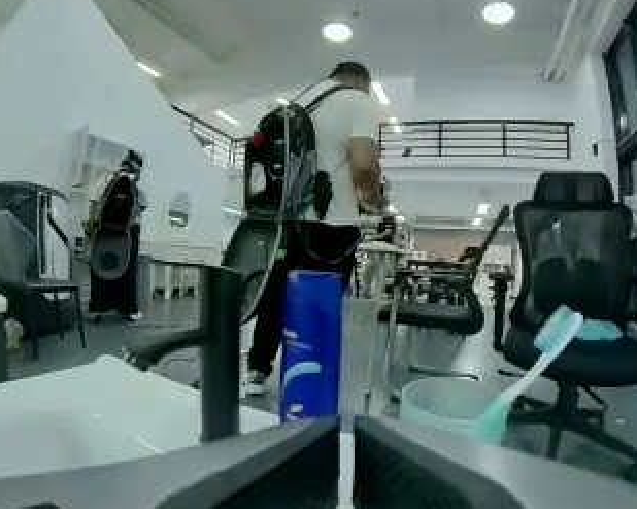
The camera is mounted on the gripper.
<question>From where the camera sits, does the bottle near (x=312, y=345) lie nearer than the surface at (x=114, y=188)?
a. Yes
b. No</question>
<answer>a.</answer>
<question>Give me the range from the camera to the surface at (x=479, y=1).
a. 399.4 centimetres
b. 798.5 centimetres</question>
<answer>a.</answer>
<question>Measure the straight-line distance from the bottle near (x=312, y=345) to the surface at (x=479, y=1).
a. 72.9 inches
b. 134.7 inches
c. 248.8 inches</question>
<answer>c.</answer>
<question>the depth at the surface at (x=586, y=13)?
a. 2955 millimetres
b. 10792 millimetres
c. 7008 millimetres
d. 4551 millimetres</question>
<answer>a.</answer>
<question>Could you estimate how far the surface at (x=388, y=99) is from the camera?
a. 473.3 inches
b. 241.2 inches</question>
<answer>b.</answer>
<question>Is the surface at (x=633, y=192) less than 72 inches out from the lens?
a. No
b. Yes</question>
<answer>a.</answer>
